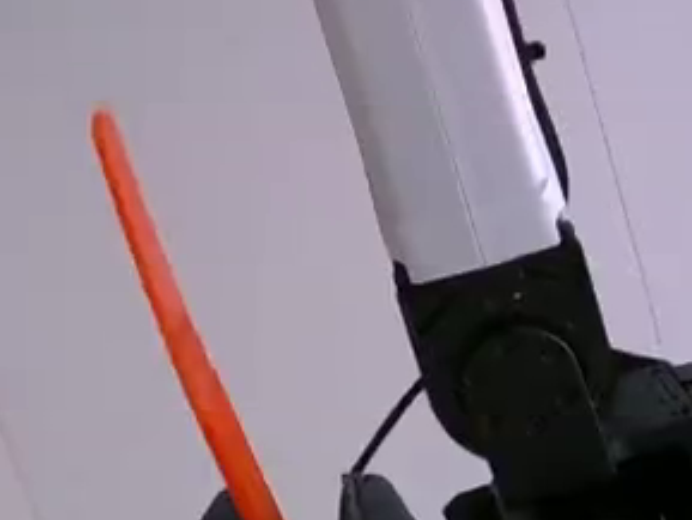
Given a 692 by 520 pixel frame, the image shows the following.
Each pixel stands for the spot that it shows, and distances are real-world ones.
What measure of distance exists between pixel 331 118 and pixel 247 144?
7.6 centimetres

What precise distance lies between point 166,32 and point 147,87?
0.051m

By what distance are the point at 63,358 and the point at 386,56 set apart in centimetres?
67.4

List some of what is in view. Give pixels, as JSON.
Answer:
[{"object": "tie", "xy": [171, 298]}]

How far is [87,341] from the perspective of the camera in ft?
2.824

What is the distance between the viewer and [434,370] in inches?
11.25

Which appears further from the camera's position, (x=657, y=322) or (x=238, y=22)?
(x=657, y=322)

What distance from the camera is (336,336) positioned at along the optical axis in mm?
851

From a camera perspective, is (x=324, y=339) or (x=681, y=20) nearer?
(x=681, y=20)

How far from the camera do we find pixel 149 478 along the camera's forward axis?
0.894 metres

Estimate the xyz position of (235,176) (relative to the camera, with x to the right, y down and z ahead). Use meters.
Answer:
(-0.097, -0.074, 0.817)

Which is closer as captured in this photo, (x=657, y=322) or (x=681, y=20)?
(x=681, y=20)

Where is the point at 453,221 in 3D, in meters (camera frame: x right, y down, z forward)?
(0.031, -0.012, 0.278)

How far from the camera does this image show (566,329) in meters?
0.282

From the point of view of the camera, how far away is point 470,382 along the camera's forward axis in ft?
0.925

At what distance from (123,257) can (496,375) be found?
61.0cm

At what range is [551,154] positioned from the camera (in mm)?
286

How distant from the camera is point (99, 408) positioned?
877 mm
